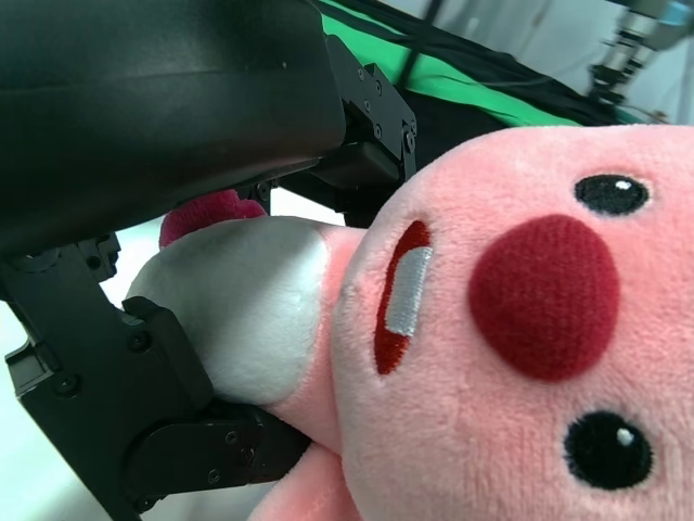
distance camera pixel column 561, row 229
Measure in centimeters.

7.0 centimetres

Work out how far pixel column 666, row 90 is from pixel column 475, row 475. Measure in centimeters.

176.8 centimetres

camera to pixel column 666, row 90 distance pls
Measure in centimeters.

139.4 centimetres

distance camera pixel column 10, row 329
Measure in centimeters.

21.8 centimetres

Distance of pixel column 475, row 475 from the lens? Measure in centimeters.

6.7 centimetres

distance camera pixel column 555, row 442
Measure in centimeters.

6.4 centimetres

distance camera pixel column 458, row 491
Measure in centimeters.

6.9 centimetres

i need the depth for pixel column 62, row 391
Measure in centimeters.

7.7 centimetres

